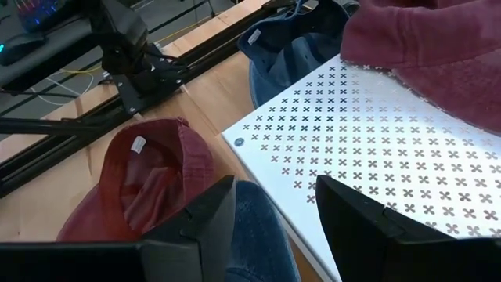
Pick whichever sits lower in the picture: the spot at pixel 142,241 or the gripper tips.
The spot at pixel 142,241
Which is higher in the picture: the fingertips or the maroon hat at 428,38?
The maroon hat at 428,38
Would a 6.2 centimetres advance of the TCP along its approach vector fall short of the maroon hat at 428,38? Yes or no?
Yes
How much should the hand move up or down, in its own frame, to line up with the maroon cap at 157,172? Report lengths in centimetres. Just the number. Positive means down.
12.5
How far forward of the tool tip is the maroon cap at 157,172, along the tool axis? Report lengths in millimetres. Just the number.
249
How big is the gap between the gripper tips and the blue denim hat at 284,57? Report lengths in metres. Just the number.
0.402
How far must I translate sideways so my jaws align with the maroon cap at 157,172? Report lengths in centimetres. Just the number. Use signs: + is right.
-16.1
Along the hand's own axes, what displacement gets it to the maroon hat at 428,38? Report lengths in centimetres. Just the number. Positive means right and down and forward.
(11.8, -6.2, 10.5)
